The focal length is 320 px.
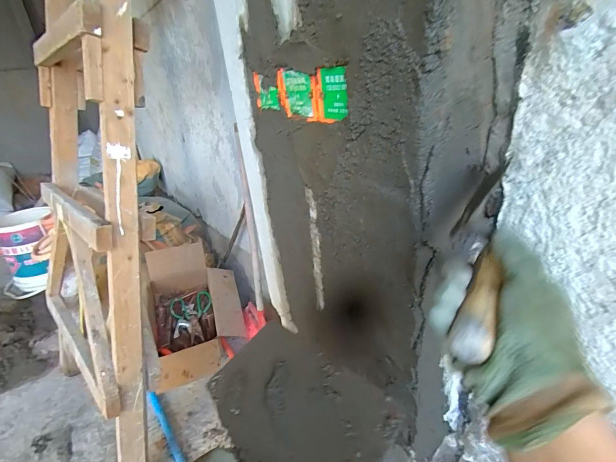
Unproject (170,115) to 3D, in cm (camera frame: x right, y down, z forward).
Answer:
(-54.8, -45.8, 129.0)

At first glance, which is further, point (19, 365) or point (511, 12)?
point (19, 365)

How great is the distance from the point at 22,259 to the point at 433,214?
68.72 inches

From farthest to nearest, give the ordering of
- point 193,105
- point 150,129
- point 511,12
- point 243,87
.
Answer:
point 150,129
point 193,105
point 243,87
point 511,12

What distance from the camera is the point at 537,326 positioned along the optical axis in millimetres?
202

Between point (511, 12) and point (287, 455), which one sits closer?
point (511, 12)

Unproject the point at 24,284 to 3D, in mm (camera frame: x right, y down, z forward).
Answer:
(-1271, 241, 1453)

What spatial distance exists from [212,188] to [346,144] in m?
0.88

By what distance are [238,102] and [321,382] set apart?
1.722 ft

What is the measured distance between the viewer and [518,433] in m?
0.19

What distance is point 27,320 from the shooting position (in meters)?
1.31

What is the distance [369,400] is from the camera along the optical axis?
17.79 inches

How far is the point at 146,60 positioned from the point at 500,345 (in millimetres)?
1348

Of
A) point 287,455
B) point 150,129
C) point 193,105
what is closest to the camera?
point 287,455

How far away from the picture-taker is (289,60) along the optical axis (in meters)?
0.48

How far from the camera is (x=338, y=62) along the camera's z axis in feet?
1.36

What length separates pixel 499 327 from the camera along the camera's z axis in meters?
0.22

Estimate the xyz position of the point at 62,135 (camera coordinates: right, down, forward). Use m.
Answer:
(-0.636, -0.248, 0.839)

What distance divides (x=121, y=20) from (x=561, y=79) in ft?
2.03

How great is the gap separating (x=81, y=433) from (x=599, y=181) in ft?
4.09

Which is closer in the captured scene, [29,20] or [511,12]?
[511,12]

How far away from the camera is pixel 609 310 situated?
36.9 centimetres

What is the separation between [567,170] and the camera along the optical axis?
14.06 inches
